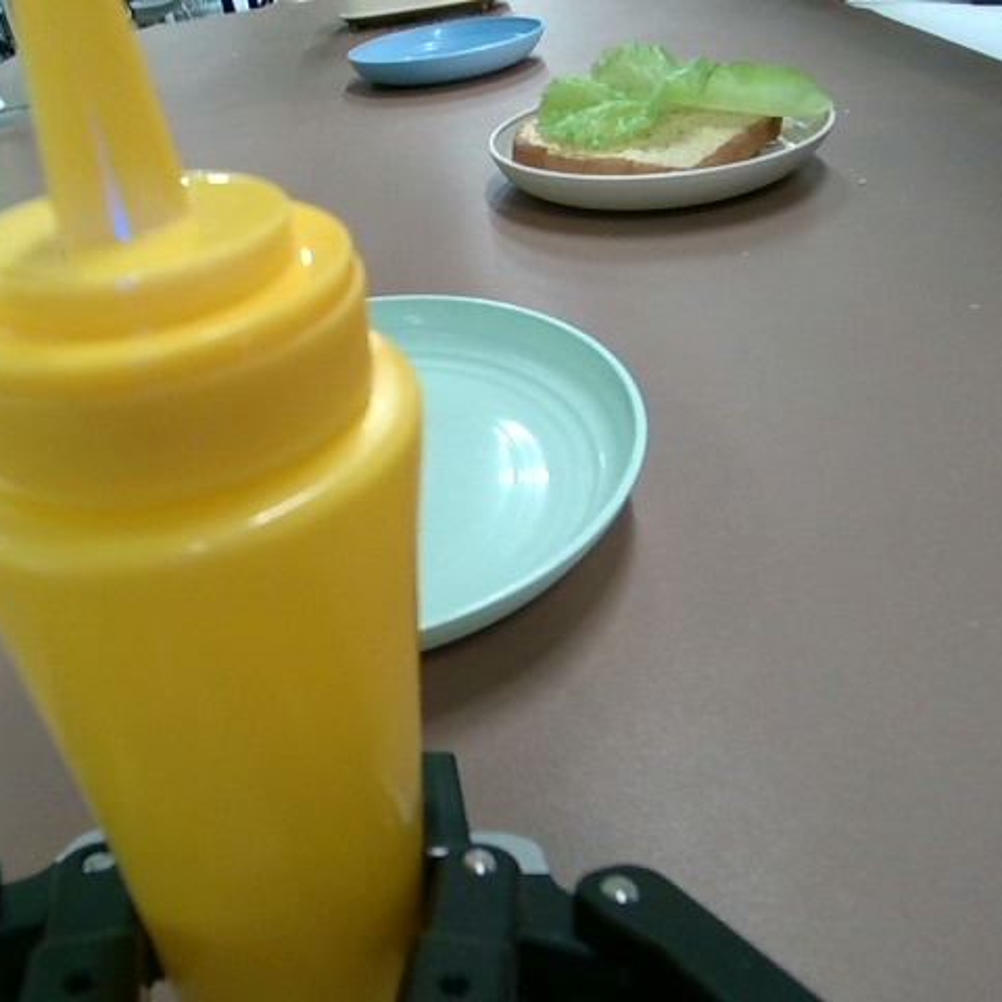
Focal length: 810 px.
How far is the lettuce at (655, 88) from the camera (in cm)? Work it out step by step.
Actual size ≈ 14.7 cm
Edge pixels: (540, 106), (789, 69)
Size in the image = √((789 − 540)² + (106 − 69)²) = 252 px
Distance from the camera = focal length × actual size / size in the image = 810 × 14.7 / 252 = 47.2 cm
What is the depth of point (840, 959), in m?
0.15
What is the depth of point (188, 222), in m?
0.07
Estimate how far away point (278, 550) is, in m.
0.07
